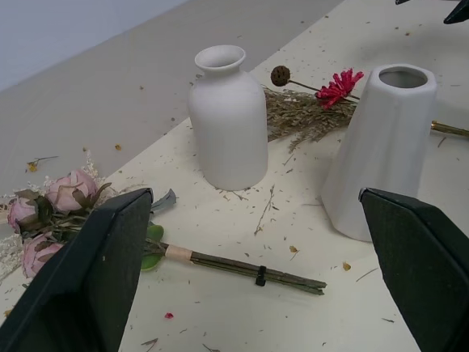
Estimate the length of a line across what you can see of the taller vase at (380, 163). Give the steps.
Actual span ≈ 14.5 cm
Opposite edges: (352, 237), (417, 67)
Span in pixels = √((417 − 352)² + (237 − 67)²) = 182 px
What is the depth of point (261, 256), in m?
0.285
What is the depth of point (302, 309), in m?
0.248
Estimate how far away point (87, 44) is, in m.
0.688
